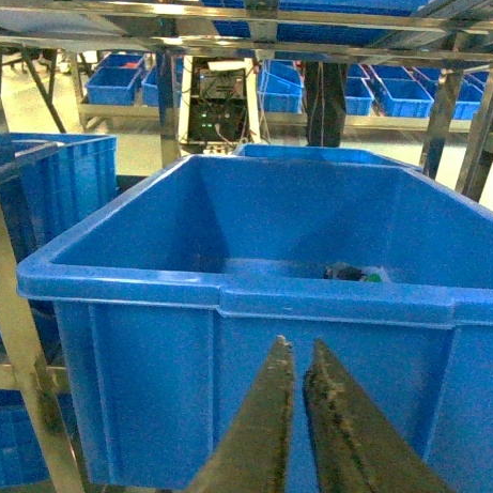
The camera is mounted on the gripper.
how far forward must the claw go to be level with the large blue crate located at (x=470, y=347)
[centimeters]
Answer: The forward distance from the fingertips along the tool axis to the large blue crate located at (x=470, y=347) is 10.2 centimeters.
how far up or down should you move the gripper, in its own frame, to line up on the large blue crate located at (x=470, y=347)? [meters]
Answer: The up/down offset of the large blue crate located at (x=470, y=347) from the tool axis, in the gripper frame, is 0.091 meters down.
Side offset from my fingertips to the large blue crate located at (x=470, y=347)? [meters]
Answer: The arm's lateral step to align the jaws with the large blue crate located at (x=470, y=347) is 0.106 meters right.
